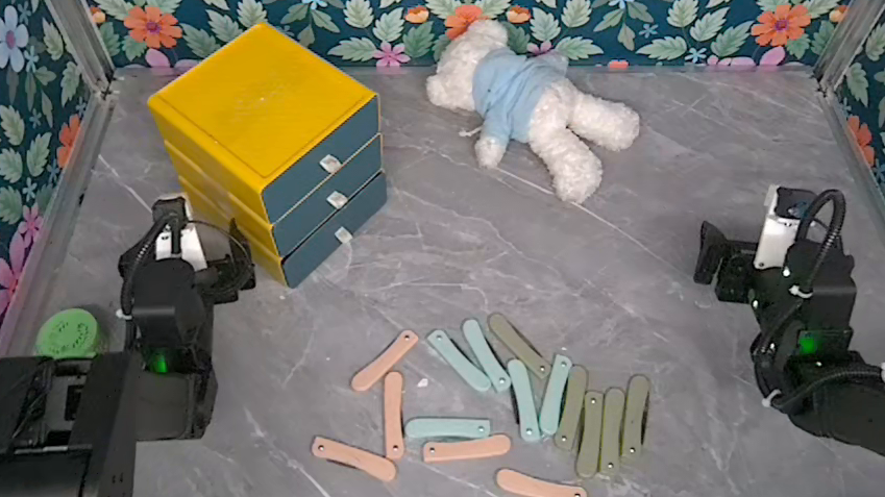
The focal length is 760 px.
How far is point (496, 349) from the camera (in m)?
0.928
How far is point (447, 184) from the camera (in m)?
1.092
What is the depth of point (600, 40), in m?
1.220
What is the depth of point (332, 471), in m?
0.846
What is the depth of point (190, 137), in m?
0.863
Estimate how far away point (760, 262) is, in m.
0.810
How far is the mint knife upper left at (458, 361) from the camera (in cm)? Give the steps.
Edge pixels: (430, 331), (485, 391)
True size ≈ 9.5 cm
Size in pixels = √((485 - 430)² + (391 - 331)²) = 81 px
Depth = focal length × true size / size in pixels = 760 × 9.5 / 81 = 89.1 cm
